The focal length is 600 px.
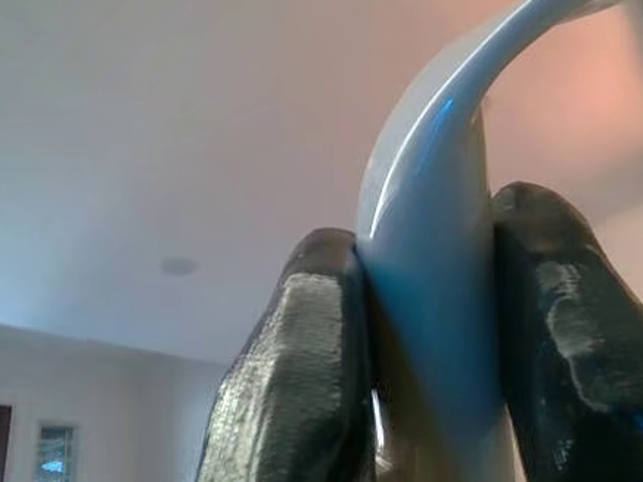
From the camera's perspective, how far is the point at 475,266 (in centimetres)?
7.7

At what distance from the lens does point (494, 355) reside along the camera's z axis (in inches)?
3.10

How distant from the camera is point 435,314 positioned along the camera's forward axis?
7.8 centimetres

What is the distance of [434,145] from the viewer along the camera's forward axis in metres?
0.076

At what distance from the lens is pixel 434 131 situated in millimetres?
76

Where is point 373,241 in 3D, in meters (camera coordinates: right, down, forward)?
(0.007, 0.000, 0.078)

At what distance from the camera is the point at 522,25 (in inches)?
2.97

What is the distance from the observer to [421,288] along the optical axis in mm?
77

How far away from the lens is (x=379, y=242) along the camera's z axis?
0.254ft

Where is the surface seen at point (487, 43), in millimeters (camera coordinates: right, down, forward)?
(21, -25, 76)

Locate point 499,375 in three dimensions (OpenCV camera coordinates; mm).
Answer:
(24, 18, 78)

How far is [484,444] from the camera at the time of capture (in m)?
0.083
